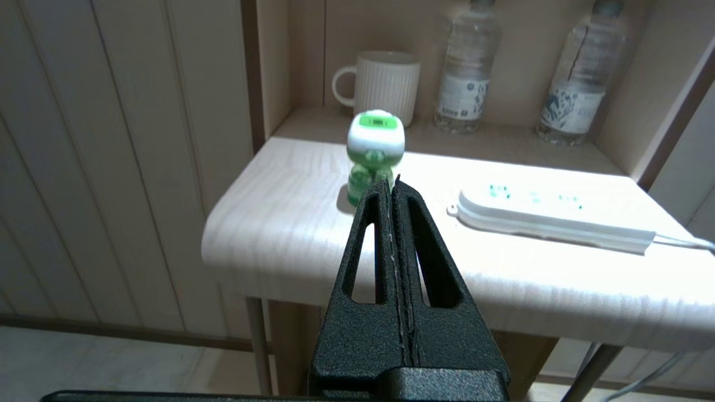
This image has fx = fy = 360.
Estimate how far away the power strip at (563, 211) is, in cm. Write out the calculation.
Physical span ≈ 16.1 cm
Endpoints: (459, 195), (647, 224)
Apparent span = √((647 − 459)² + (224 − 195)²) = 190 px
Depth = focal length × physical span ÷ apparent span = 360 × 16.1 ÷ 190 = 30.5 cm
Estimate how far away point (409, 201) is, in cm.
13.4
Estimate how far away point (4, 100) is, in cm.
71.1
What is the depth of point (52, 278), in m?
1.002
